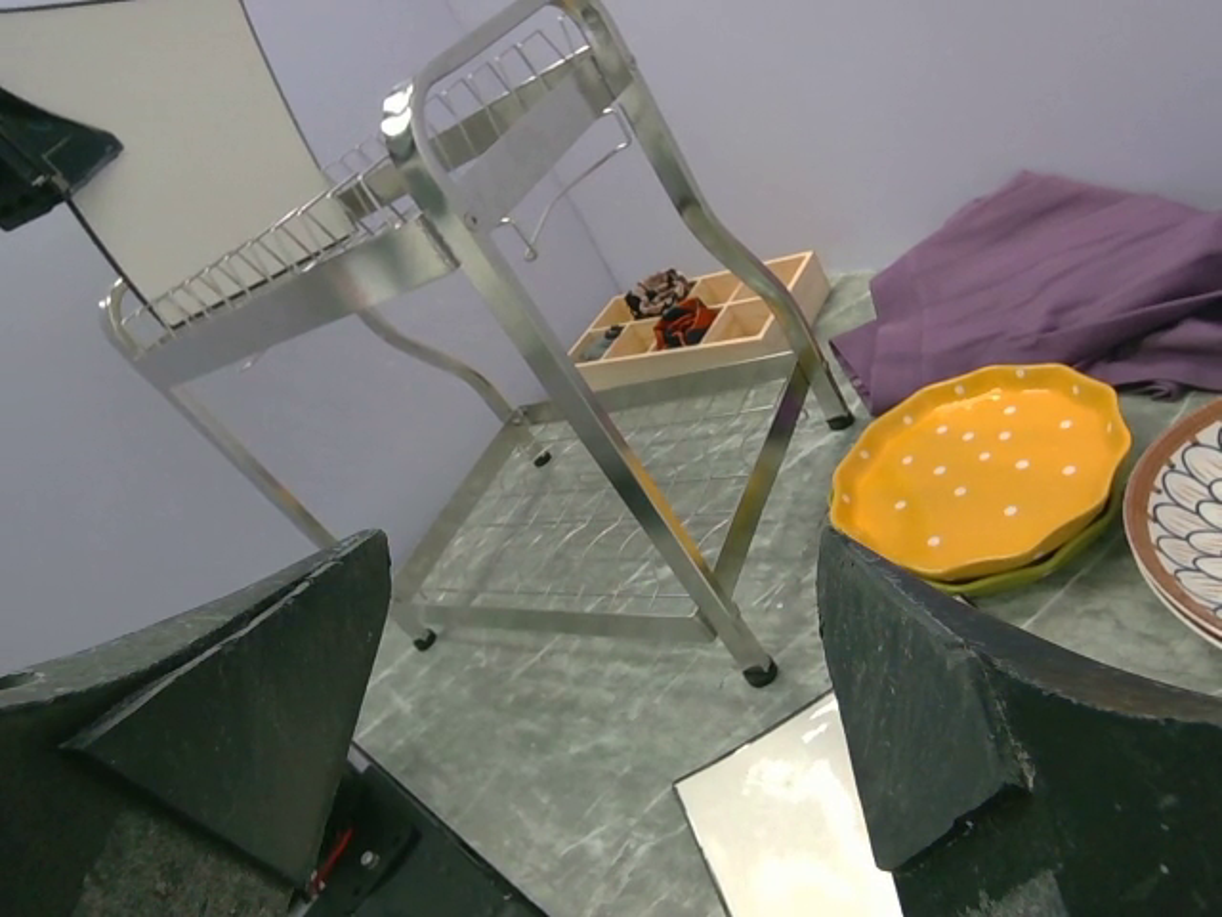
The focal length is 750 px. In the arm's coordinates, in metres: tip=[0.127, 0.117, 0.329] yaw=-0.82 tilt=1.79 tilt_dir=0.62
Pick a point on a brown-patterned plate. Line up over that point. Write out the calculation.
Brown-patterned plate: at (1173, 497)
Going straight down, the gripper lands: below the image
Offset right in the image ~ 0.186 m
Offset up in the image ~ 0.222 m
Image right, in the arm's axes = (cos(yaw), sin(yaw)) = (cos(-0.82), sin(-0.82)) = (0.682, -0.731)
Image up, in the arm's axes = (-sin(yaw), cos(yaw)) = (0.731, 0.682)
Move = offset right * image right + offset up * image up = 0.186 * (0.682, -0.731) + 0.222 * (0.731, 0.682) = (0.289, 0.015) m
New position = tip + move = (0.127, 0.117) + (0.289, 0.015) = (0.416, 0.132) m
Length of the move = sqrt(0.289**2 + 0.015**2) = 0.289 m
Already lined up (within 0.02 m)? 0.289 >= 0.02, so no
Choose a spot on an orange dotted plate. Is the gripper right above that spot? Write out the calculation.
Orange dotted plate: at (978, 476)
Going straight down, the gripper lands: below the image
Offset right in the image ~ 0.103 m
Offset up in the image ~ 0.302 m
Image right, in the arm's axes = (cos(yaw), sin(yaw)) = (cos(-0.82), sin(-0.82)) = (0.682, -0.731)
Image up, in the arm's axes = (-sin(yaw), cos(yaw)) = (0.731, 0.682)
Move = offset right * image right + offset up * image up = 0.103 * (0.682, -0.731) + 0.302 * (0.731, 0.682) = (0.291, 0.131) m
New position = tip + move = (0.127, 0.117) + (0.291, 0.131) = (0.418, 0.248) m
Length of the move = sqrt(0.291**2 + 0.131**2) = 0.319 m
Lined up (within 0.02 m)? 0.319 >= 0.02, so no
